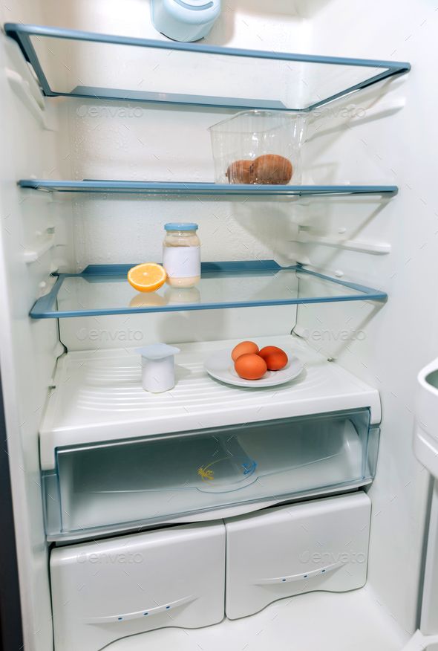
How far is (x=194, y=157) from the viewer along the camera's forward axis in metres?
1.48

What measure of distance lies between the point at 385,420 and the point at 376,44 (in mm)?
918

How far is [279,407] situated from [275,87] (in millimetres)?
1011

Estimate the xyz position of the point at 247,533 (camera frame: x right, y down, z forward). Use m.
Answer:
(0.07, 0.51, 1.17)

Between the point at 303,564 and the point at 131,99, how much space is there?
134 cm

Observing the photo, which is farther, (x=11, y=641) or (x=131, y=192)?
(x=131, y=192)

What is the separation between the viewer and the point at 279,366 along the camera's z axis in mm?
1295

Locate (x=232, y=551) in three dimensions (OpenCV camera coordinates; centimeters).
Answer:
(3, 54, 117)

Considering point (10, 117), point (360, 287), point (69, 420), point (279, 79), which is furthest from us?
point (279, 79)

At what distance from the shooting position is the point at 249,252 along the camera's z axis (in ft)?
5.26

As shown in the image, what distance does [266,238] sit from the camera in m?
1.61

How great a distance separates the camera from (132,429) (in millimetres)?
1073

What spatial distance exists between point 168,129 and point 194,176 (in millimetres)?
155

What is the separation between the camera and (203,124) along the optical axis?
4.83 feet

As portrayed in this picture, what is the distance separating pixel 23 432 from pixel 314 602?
0.88 meters

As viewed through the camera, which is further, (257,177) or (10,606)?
(257,177)

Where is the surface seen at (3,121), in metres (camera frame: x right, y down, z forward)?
(-0.36, -0.34, 0.80)

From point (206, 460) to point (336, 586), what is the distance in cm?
50

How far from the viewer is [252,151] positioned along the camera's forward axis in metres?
1.22

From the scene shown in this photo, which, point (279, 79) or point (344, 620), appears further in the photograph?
point (279, 79)

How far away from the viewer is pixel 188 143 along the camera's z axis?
4.83ft

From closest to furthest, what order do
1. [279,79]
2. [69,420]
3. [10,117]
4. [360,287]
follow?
[10,117] → [69,420] → [360,287] → [279,79]

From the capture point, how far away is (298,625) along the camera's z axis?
46.6 inches
